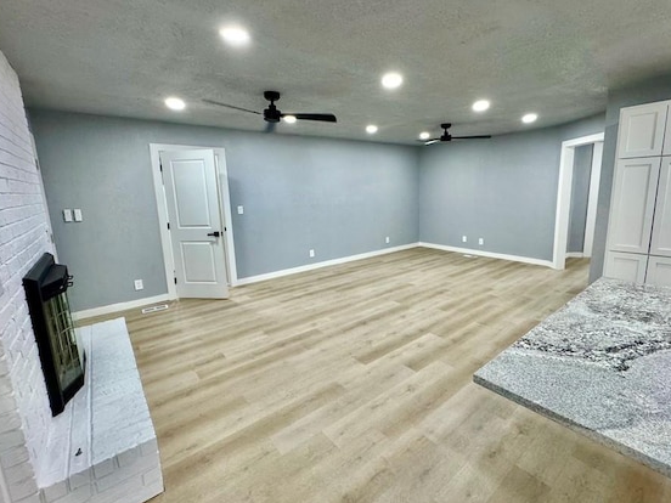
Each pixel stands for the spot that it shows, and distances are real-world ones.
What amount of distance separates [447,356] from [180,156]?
152 inches

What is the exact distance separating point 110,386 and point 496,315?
3.47 metres

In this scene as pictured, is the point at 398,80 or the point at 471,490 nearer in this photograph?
the point at 471,490

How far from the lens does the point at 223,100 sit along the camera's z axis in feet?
10.2

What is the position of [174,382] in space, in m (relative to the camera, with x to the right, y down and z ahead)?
(-1.24, 1.01, 2.50)

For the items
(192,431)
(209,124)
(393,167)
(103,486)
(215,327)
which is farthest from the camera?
(393,167)

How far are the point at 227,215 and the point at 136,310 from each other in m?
1.66

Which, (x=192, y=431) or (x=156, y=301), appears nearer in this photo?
(x=192, y=431)

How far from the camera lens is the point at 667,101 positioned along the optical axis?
2.29 m

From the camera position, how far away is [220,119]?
3934mm

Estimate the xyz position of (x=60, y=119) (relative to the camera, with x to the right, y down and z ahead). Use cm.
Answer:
(-296, -143, 346)

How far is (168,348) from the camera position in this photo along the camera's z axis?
3.03 m

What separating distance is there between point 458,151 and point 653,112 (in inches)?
153

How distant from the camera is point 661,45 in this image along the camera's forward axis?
6.46ft

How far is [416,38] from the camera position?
189 cm

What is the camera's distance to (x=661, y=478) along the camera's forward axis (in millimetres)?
1523

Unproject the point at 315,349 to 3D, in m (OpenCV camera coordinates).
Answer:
(-0.18, 0.89, 2.87)

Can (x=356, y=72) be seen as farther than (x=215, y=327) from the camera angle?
No

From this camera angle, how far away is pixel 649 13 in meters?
1.61

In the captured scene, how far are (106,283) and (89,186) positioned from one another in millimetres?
1164

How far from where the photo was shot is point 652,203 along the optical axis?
96.7 inches

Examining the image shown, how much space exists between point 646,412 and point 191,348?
10.3 feet

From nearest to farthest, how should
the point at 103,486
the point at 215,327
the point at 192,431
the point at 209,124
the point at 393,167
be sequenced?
1. the point at 103,486
2. the point at 192,431
3. the point at 215,327
4. the point at 209,124
5. the point at 393,167
